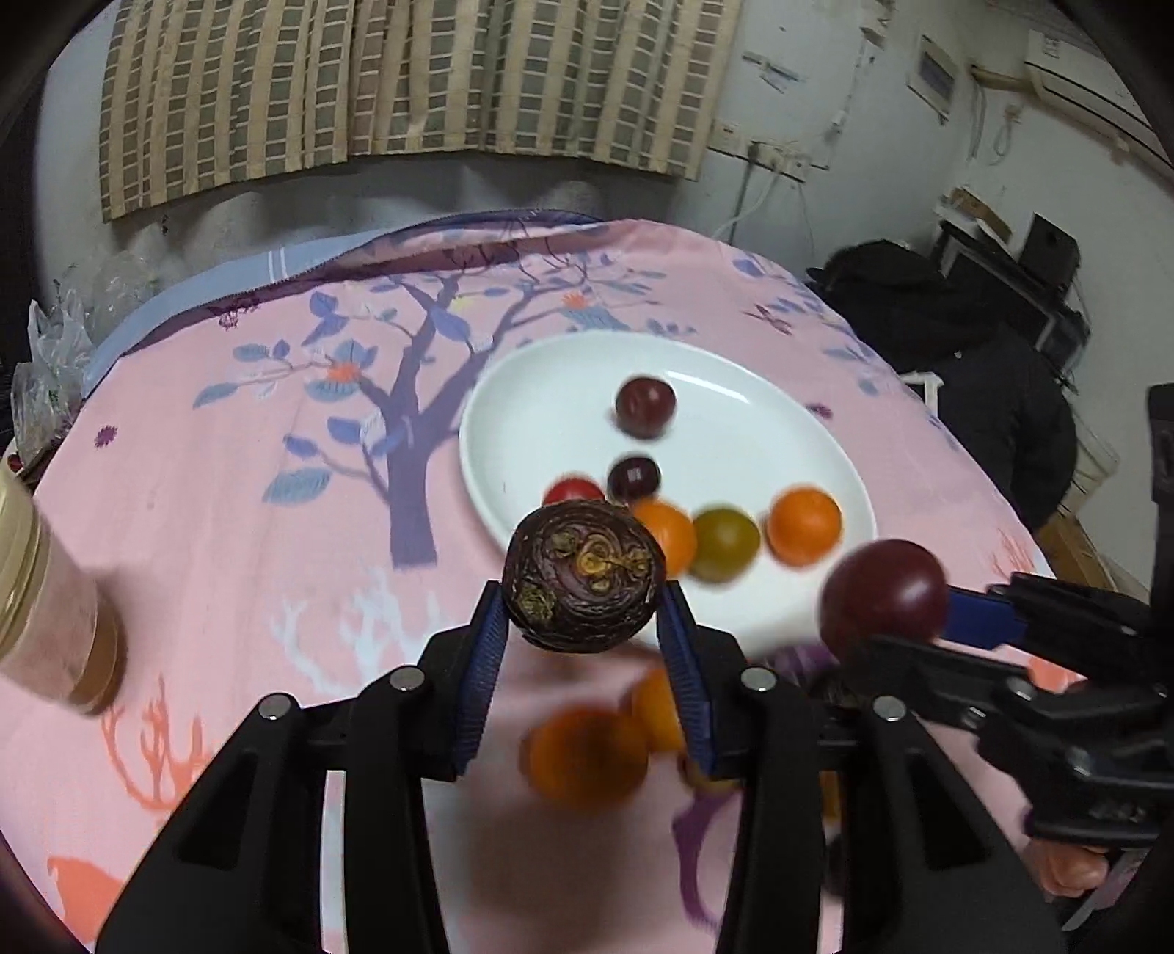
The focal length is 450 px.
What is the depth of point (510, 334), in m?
0.36
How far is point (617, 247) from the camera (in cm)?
55.1
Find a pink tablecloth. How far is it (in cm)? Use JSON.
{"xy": [243, 529], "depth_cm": 19.3}
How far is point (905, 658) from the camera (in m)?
0.08
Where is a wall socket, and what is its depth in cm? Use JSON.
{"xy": [778, 158], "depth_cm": 90.8}
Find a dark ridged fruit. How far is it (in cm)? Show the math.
Pixel: (585, 574)
Edges: (502, 577), (664, 577)
Size in the image = 664 − 502 = 162 px
Actual size ≈ 4.1 cm
Depth = focal length × actual size ÷ size in the image = 450 × 4.1 ÷ 162 = 11.4 cm
